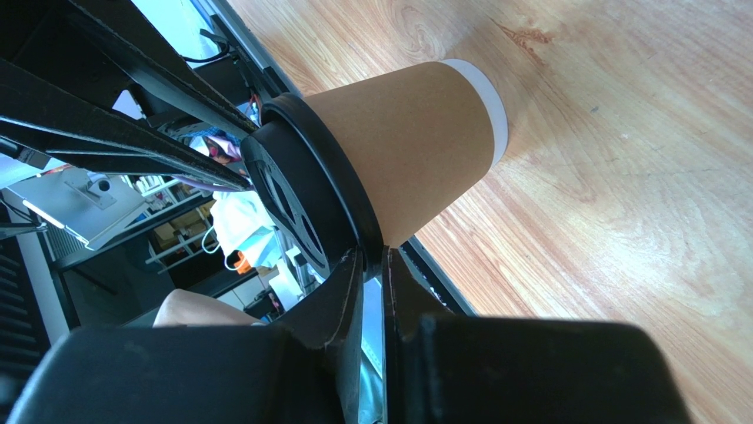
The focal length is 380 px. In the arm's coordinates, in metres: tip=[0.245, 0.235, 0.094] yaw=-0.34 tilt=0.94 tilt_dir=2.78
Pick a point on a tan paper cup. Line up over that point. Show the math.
Tan paper cup: pixel (416, 119)
Spot straight below the gripper: (419, 224)
Offset right in the picture ≈ -0.021 m
Offset up in the picture ≈ 0.034 m
Picture right, in the arm's axes = (cos(yaw), sin(yaw)) = (cos(-0.34), sin(-0.34)) = (0.943, -0.333)
Picture up, in the arm's axes = (-sin(yaw), cos(yaw)) = (0.333, 0.943)
Move = offset right × picture right + offset up × picture up = -0.021 × (0.943, -0.333) + 0.034 × (0.333, 0.943) = (-0.008, 0.039) m
New position = tip + move = (0.245, 0.235) + (-0.008, 0.039) = (0.237, 0.274) m
Distance to move = √((-0.008)² + 0.039²) = 0.040 m
Lined up already (within 0.02 m)? 0.040 ≥ 0.02, so no
